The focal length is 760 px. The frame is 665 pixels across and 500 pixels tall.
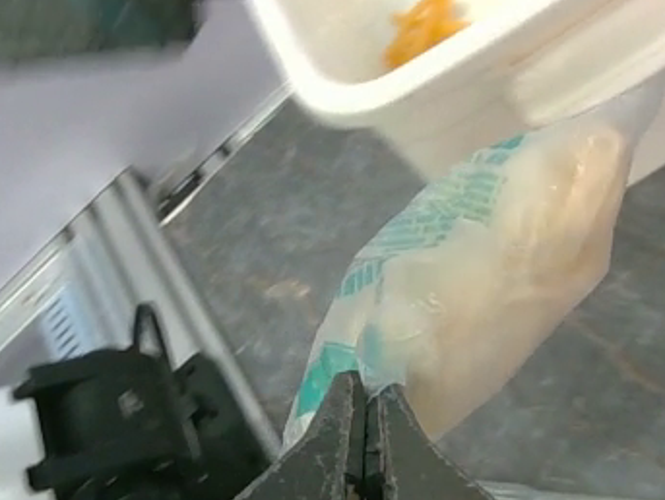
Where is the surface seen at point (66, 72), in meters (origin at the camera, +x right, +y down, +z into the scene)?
(-0.199, -0.132, 0.591)

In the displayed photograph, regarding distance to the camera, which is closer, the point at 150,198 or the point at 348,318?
the point at 348,318

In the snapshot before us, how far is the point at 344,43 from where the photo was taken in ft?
1.928

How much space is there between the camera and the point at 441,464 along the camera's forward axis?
0.318 ft

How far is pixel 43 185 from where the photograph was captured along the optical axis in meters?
0.639

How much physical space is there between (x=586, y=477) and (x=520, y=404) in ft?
0.171

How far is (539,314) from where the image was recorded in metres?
0.156

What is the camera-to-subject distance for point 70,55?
106 millimetres

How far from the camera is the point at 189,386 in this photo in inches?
19.86

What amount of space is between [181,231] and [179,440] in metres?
0.261

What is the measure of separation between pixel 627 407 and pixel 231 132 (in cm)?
39.1

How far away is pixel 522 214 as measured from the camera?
157 millimetres

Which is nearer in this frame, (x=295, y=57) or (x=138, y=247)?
(x=295, y=57)

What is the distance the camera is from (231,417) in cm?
48.0

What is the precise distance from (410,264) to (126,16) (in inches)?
3.03

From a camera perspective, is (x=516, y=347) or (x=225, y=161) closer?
(x=516, y=347)

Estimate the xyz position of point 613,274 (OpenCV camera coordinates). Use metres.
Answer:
(0.151, 0.013, 0.401)
